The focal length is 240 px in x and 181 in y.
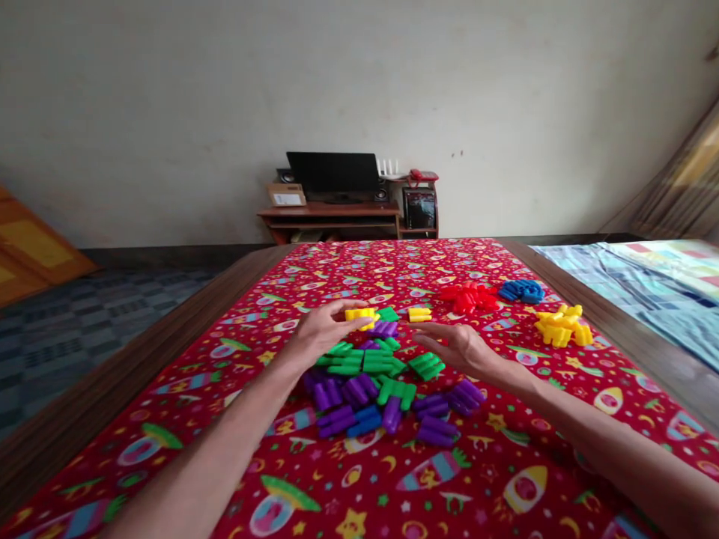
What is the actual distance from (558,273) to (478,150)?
155.0 cm

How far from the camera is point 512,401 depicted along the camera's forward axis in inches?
10.12

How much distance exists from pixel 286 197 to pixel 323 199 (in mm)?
300

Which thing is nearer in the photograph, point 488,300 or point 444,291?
point 488,300

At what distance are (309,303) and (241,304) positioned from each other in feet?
0.445

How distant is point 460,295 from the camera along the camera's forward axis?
1.438ft

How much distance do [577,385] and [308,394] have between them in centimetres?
36.9

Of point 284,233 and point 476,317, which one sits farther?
point 284,233

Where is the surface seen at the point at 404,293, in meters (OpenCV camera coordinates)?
(0.100, 0.071, 0.525)

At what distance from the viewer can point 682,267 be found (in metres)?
0.817

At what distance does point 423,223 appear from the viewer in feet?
7.791

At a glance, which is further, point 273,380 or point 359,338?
point 359,338

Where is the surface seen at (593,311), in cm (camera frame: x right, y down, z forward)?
(47.7, 11.5, 36.8)

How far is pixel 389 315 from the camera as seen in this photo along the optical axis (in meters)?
0.442

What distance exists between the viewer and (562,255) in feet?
3.576

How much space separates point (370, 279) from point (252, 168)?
5.057ft

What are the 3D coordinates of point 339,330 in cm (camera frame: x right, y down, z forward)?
(-2.3, 10.2, 31.7)

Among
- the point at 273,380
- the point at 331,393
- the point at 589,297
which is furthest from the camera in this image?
the point at 589,297

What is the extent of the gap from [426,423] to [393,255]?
55.3cm

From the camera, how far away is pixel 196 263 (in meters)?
2.423

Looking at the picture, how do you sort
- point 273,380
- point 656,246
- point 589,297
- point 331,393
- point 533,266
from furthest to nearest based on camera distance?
point 656,246 > point 533,266 > point 589,297 > point 331,393 > point 273,380

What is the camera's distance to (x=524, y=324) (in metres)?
0.368

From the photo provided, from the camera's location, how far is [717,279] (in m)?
0.702
